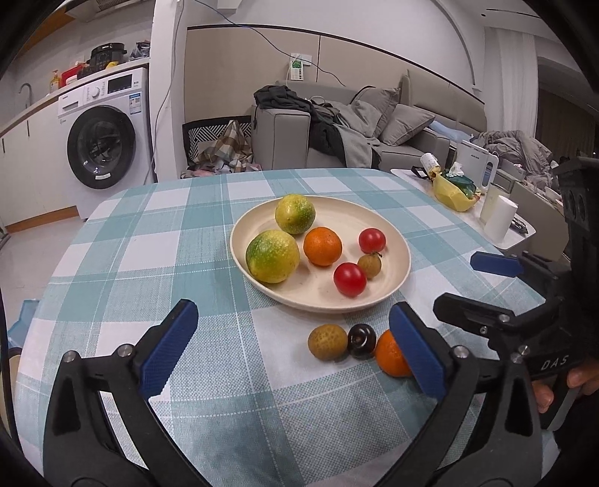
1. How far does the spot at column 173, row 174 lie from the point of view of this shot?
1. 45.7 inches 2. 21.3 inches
1. 45.7 inches
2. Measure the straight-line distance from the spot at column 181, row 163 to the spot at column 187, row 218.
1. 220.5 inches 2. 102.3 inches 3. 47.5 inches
3. 47.5 inches
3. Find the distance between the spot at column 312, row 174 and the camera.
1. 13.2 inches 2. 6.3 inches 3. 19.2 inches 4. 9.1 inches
3. 19.2 inches
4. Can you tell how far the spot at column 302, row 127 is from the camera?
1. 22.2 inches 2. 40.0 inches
2. 40.0 inches
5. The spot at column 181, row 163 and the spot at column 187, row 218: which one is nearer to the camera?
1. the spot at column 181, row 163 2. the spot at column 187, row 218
2. the spot at column 187, row 218
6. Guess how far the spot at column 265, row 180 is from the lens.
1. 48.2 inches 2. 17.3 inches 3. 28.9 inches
2. 17.3 inches
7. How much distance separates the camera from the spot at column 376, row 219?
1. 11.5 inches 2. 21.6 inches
1. 11.5 inches
